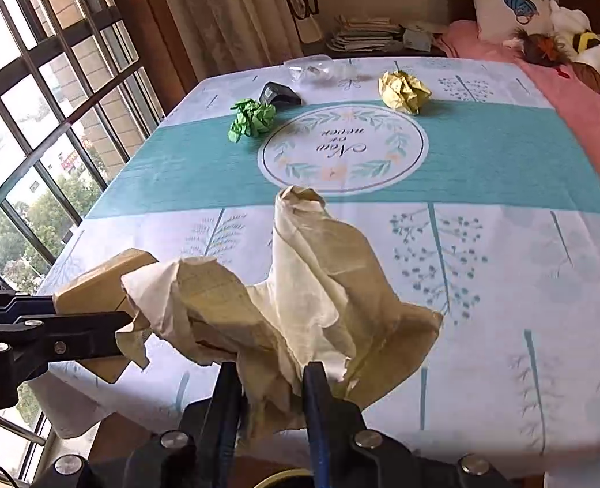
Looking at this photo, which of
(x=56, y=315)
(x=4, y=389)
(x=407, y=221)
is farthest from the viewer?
(x=407, y=221)

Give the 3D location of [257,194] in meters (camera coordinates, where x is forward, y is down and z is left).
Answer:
(0.365, -0.051, 0.043)

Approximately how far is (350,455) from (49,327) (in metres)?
0.125

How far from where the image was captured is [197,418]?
8.2cm

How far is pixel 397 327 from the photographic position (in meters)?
0.119

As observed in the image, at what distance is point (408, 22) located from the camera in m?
1.200

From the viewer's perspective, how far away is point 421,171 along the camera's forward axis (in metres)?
0.343

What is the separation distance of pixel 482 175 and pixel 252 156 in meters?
0.265

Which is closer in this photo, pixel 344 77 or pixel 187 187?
pixel 187 187

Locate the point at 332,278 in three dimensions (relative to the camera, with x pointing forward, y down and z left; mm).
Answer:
(113, 11, -11)

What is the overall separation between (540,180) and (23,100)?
87.8 centimetres

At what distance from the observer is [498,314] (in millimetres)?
222

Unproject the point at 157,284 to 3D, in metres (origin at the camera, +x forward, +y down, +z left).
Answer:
(0.096, 0.011, 0.041)

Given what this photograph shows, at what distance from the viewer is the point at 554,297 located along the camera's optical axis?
219 mm

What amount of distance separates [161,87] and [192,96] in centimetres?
39.5

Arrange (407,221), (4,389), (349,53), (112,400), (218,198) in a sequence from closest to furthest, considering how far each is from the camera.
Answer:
1. (4,389)
2. (112,400)
3. (407,221)
4. (218,198)
5. (349,53)

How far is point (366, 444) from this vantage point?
70mm

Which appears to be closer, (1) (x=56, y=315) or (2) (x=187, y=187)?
(1) (x=56, y=315)

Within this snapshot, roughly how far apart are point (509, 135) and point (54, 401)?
0.648m

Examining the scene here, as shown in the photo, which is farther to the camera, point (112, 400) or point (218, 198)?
point (218, 198)

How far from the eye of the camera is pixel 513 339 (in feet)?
0.677

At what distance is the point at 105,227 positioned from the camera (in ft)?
1.282

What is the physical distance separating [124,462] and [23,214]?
718 millimetres
